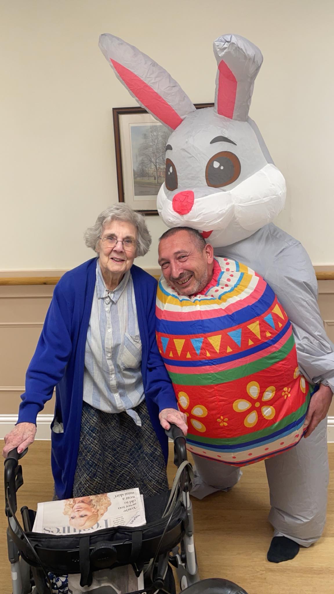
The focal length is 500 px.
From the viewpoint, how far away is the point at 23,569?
148 cm

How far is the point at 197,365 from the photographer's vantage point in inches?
64.1

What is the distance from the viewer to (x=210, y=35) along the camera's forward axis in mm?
2338

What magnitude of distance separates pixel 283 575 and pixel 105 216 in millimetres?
1497

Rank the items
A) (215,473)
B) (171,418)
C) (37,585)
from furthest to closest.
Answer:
(215,473), (171,418), (37,585)

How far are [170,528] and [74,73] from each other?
2106mm

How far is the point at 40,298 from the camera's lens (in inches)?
108

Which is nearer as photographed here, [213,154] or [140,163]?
[213,154]

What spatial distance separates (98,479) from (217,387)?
0.61 meters

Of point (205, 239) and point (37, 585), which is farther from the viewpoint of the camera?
point (205, 239)

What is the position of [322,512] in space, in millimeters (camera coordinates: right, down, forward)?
(622, 861, 1992)

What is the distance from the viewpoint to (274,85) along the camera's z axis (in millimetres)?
2361

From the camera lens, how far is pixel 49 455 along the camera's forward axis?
9.02 ft

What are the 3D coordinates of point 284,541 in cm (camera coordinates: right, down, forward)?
(47, 98, 201)

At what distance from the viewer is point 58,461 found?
6.13 feet

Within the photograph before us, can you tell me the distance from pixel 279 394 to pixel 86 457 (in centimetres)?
74

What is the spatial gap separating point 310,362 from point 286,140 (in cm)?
119

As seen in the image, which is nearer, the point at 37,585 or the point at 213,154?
the point at 37,585

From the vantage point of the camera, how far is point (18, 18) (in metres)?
2.44

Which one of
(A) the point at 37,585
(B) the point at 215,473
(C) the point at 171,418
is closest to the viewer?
(A) the point at 37,585

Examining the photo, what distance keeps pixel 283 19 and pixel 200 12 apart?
0.39 metres

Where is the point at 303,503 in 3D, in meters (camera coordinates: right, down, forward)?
(0.53, 0.81, 1.95)

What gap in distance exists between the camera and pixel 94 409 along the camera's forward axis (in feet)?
6.04
